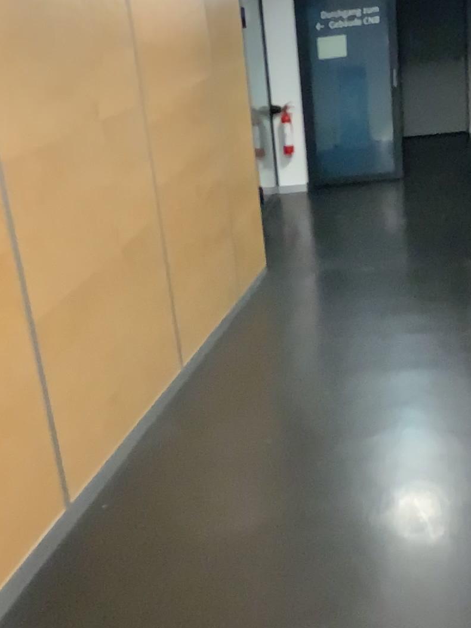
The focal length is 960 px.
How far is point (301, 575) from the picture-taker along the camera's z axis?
107 inches

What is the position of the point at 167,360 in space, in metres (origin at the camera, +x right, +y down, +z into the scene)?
(-0.33, 0.22, 4.60)

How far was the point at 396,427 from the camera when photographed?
3786 mm

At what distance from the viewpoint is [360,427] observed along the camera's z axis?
3832 mm

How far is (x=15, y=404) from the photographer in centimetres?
284

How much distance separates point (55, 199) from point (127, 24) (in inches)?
49.7

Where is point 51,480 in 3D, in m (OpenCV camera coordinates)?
(-0.60, 0.54, 3.11)

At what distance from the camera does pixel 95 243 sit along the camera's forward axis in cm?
364

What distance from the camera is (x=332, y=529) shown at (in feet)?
9.75

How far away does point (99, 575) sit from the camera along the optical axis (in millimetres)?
2833

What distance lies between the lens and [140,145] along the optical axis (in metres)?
4.28

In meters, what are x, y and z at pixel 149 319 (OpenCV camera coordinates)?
(-0.38, 0.03, 4.31)

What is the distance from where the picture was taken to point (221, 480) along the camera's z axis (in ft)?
11.4
